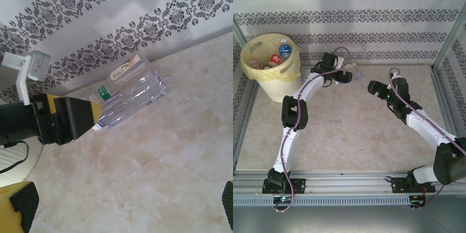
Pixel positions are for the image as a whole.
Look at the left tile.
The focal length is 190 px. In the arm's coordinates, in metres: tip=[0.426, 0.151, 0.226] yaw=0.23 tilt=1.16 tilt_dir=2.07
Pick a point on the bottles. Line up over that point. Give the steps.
Bottles: at (134, 94)
Spot straight below the gripper: (219, 230)
Error right in the picture ≈ -0.089 m
Error up in the picture ≈ 0.240 m
Picture right, in the arm's axes = (cos(yaw), sin(yaw)) = (cos(0.23), sin(0.23)) = (0.974, 0.228)
Picture up, in the arm's axes = (-sin(yaw), cos(yaw)) = (-0.228, 0.974)
Move = error right · picture right + error up · picture up = -0.089 · (0.974, 0.228) + 0.240 · (-0.228, 0.974) = (-0.141, 0.213) m
Goal = tip + move = (0.426, 0.151) + (-0.141, 0.213) = (0.285, 0.364) m
Distance to move = √((-0.141)² + 0.213²) = 0.255 m
Already lined up (within 0.02 m)? 0.255 ≥ 0.02, so no
